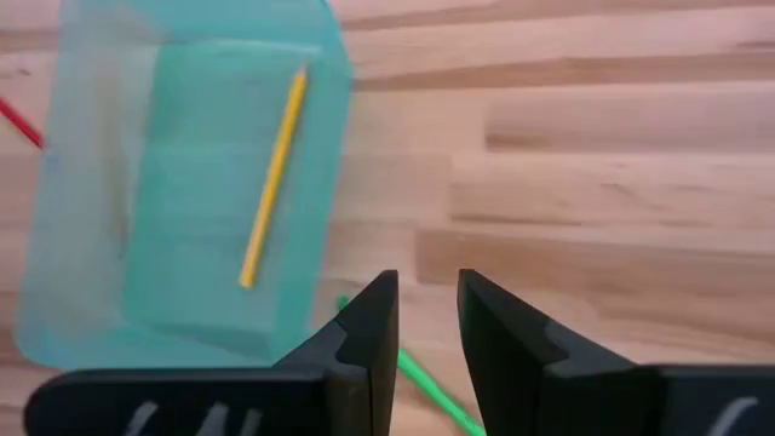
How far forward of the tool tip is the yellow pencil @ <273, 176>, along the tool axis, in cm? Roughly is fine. 19 cm
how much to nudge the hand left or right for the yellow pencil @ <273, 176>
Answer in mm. Left: 103 mm
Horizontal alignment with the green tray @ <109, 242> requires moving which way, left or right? Left
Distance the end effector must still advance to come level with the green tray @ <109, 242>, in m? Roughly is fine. 0.20 m
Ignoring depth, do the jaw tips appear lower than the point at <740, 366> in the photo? No
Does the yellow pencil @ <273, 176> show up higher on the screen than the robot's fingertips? Yes
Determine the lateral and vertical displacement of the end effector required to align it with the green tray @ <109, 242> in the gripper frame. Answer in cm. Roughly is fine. Left: 25 cm and down: 8 cm
